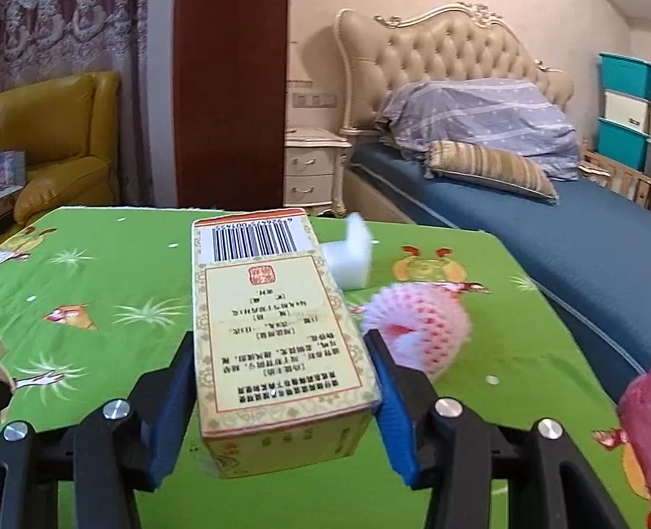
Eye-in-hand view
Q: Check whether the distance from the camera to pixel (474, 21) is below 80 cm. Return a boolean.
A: False
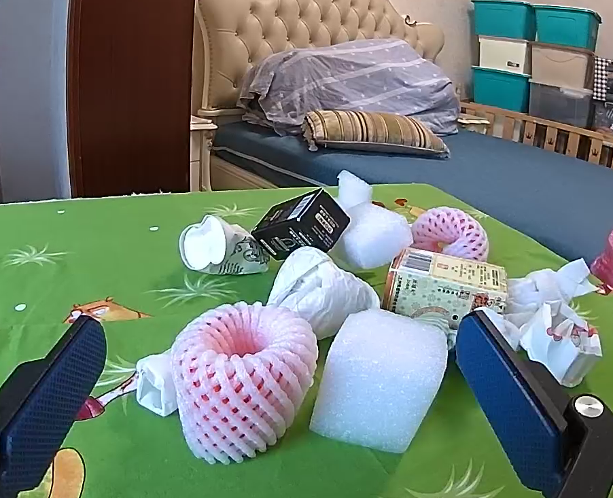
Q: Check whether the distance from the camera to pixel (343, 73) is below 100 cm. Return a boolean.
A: False
